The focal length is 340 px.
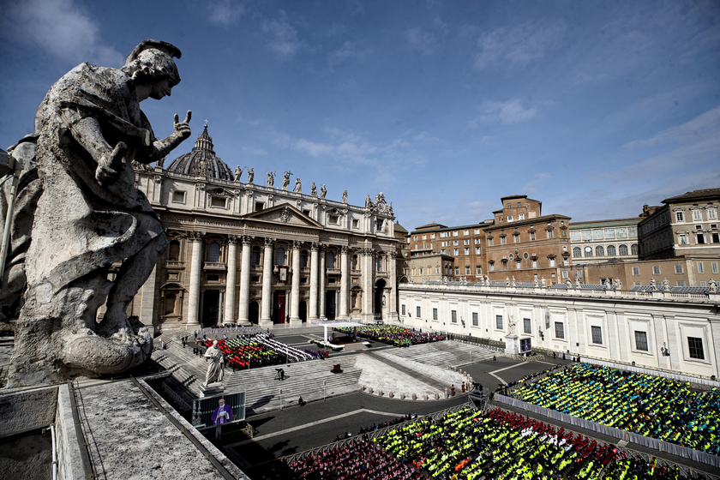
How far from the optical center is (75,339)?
19.3 ft

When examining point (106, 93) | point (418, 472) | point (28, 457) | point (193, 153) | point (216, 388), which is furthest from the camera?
point (193, 153)

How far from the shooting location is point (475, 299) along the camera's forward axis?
41.5 metres

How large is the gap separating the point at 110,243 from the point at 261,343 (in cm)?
2612

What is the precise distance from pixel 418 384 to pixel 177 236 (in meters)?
30.9

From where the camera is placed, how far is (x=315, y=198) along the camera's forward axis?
49312 mm

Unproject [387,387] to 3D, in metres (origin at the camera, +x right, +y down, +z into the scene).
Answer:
(1.86, 9.89, 22.84)

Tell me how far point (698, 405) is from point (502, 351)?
1550 cm

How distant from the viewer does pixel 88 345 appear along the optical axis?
5.88 meters

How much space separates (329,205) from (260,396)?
3442cm

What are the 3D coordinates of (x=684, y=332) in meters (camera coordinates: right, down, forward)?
(24.54, 6.97, 25.83)

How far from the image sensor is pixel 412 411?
1900 centimetres

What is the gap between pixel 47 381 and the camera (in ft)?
19.1

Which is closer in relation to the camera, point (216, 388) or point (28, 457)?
point (28, 457)

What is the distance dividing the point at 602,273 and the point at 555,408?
30750 mm

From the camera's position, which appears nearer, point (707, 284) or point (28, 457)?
point (28, 457)

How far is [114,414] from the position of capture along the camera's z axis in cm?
497

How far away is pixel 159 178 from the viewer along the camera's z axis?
3831 centimetres

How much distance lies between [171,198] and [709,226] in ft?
200

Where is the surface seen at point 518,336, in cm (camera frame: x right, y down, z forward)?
(1533, 934, 3309)

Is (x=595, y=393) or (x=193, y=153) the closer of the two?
(x=595, y=393)

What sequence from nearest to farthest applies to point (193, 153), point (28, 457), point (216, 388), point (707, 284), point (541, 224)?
point (28, 457), point (216, 388), point (707, 284), point (541, 224), point (193, 153)

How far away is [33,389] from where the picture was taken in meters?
5.42
